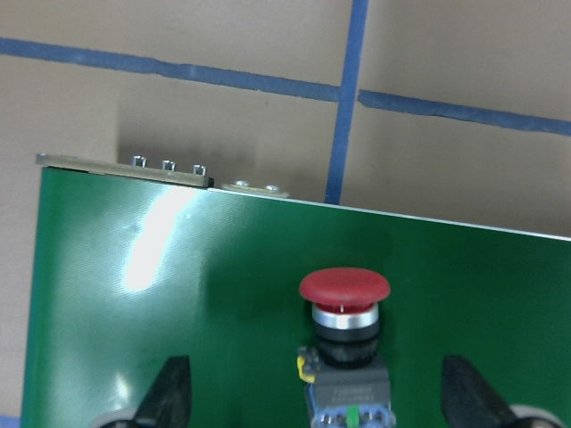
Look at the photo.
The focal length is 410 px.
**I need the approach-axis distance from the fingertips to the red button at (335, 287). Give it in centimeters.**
~3.4cm

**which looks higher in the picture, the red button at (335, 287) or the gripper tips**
the red button at (335, 287)

